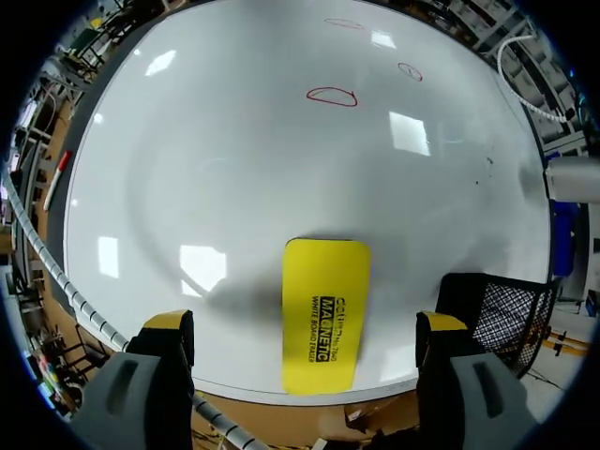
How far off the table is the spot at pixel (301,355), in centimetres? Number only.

2.6

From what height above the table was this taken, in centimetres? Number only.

13.2

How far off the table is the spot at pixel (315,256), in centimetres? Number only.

2.5

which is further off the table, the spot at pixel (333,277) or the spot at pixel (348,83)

spot at pixel (333,277)

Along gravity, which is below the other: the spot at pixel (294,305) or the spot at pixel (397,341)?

spot at pixel (397,341)

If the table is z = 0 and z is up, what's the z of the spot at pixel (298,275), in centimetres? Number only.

2.5

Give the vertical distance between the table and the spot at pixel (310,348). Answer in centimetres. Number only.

2.6

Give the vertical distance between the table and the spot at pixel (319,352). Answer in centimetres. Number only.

2.6

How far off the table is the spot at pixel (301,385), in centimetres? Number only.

2.6

